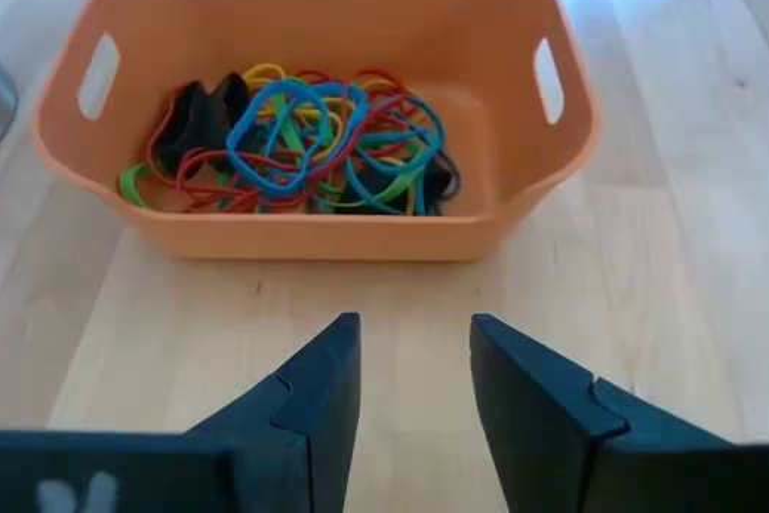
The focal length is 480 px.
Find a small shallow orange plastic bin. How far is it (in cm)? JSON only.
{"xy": [452, 31], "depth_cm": 25.9}
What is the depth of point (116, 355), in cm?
20.5
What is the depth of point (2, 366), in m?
0.202
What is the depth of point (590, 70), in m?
0.297
